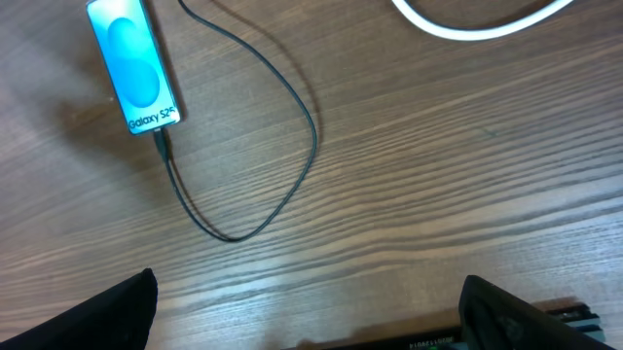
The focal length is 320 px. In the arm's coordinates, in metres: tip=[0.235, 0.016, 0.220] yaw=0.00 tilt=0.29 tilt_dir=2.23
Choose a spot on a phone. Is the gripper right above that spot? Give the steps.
Phone: at (118, 16)
Going straight down, the gripper lands at: (350, 163)
Error right in the picture: about -0.248 m
Error up in the picture: about 0.149 m
Picture right, in the arm's axes = (cos(yaw), sin(yaw)) = (cos(0.00), sin(0.00)) = (1.000, 0.000)
Picture up, in the arm's axes = (-sin(yaw), cos(yaw)) = (0.000, 1.000)
Move = error right * picture right + error up * picture up = -0.248 * (1.000, 0.000) + 0.149 * (0.000, 1.000) = (-0.248, 0.149) m
Target = tip + move = (0.235, 0.016) + (-0.248, 0.149) = (-0.013, 0.165) m
Distance to move = sqrt((-0.248)^2 + 0.149^2) = 0.289 m
Lined up (within 0.02 m)? 0.289 >= 0.02, so no
